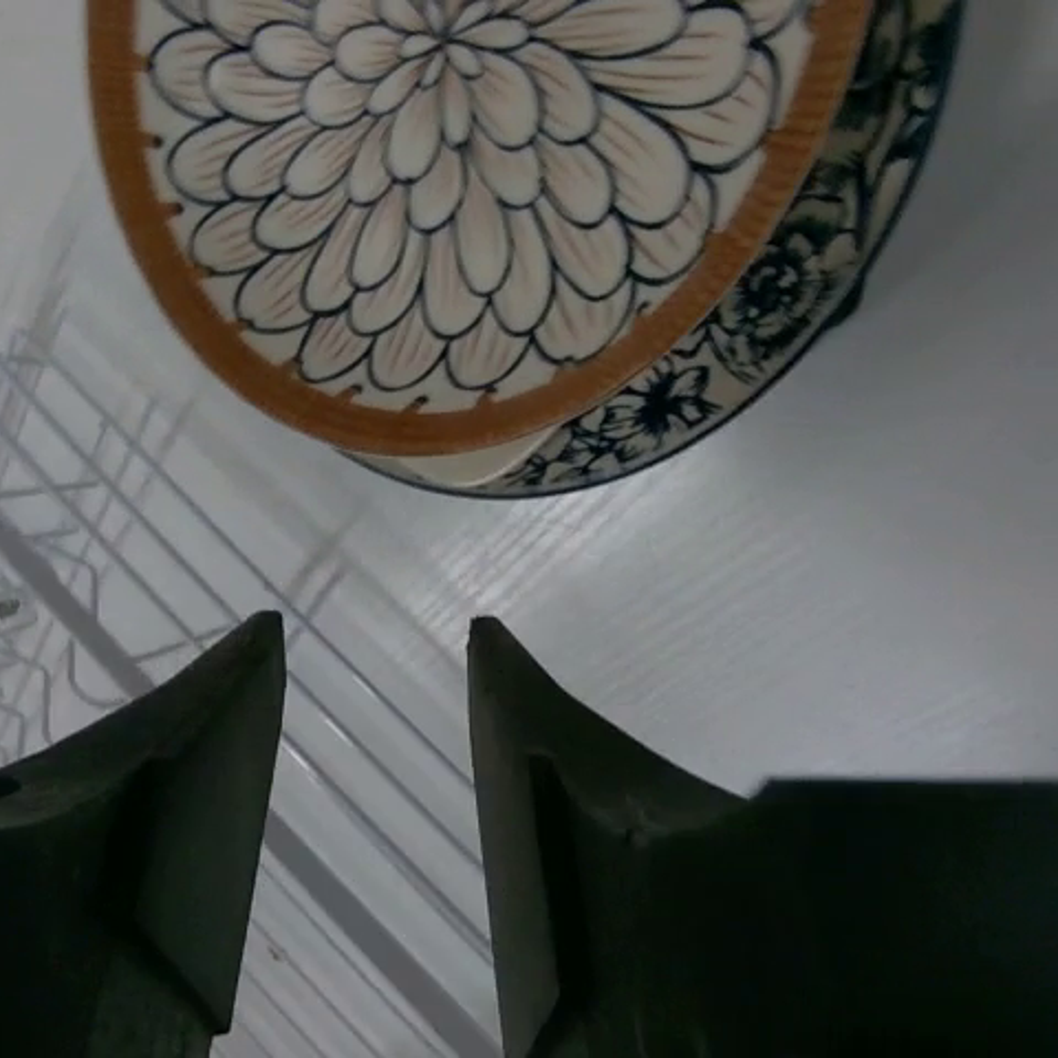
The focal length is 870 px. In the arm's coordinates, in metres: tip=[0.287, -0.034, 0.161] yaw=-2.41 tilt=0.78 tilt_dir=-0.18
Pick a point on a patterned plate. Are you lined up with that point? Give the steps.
Patterned plate: pixel (801, 287)
Where the gripper would land if lowered vertically: (637, 471)
Error right in the picture ~ 0.047 m
Error up in the picture ~ 0.057 m
Picture right, in the arm's axes = (cos(yaw), sin(yaw)) = (cos(-2.41), sin(-2.41)) = (-0.744, -0.668)
Picture up, in the arm's axes = (-sin(yaw), cos(yaw)) = (0.668, -0.744)
Move = error right * picture right + error up * picture up = 0.047 * (-0.744, -0.668) + 0.057 * (0.668, -0.744) = (0.003, -0.074) m
Goal = tip + move = (0.287, -0.034) + (0.003, -0.074) = (0.290, -0.108) m
Length of the move = sqrt(0.003**2 + (-0.074)**2) = 0.074 m
Lined up (within 0.02 m)? 0.074 >= 0.02, so no
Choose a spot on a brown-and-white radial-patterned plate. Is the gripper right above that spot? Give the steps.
Brown-and-white radial-patterned plate: pixel (424, 221)
Where the gripper would land if lowered vertically: (637, 471)
Error right in the picture ~ -0.051 m
Error up in the picture ~ 0.074 m
Picture right, in the arm's axes = (cos(yaw), sin(yaw)) = (cos(-2.41), sin(-2.41)) = (-0.744, -0.668)
Picture up, in the arm's axes = (-sin(yaw), cos(yaw)) = (0.668, -0.744)
Move = error right * picture right + error up * picture up = -0.051 * (-0.744, -0.668) + 0.074 * (0.668, -0.744) = (0.087, -0.021) m
Goal = tip + move = (0.287, -0.034) + (0.087, -0.021) = (0.374, -0.055) m
Length of the move = sqrt(0.087**2 + (-0.021)**2) = 0.089 m
Lined up (within 0.02 m)? 0.089 >= 0.02, so no
